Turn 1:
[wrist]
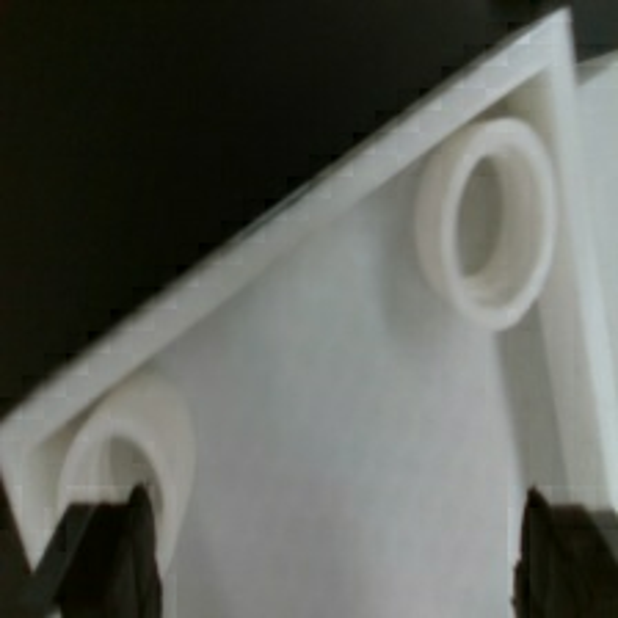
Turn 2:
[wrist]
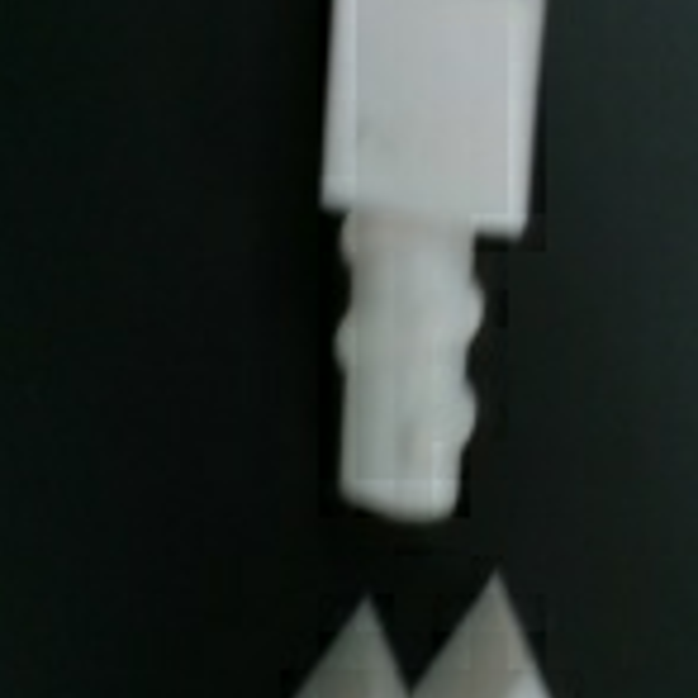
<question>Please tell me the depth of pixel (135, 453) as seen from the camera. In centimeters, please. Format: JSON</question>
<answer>{"value_cm": 14.3}</answer>
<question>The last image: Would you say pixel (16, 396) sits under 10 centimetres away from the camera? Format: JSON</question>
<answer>{"value": false}</answer>
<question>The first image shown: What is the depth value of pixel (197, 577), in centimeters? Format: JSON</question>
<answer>{"value_cm": 15.5}</answer>
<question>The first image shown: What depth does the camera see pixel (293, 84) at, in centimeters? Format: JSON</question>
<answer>{"value_cm": 14.1}</answer>
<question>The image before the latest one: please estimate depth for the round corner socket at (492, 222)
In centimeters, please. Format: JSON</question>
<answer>{"value_cm": 15.0}</answer>
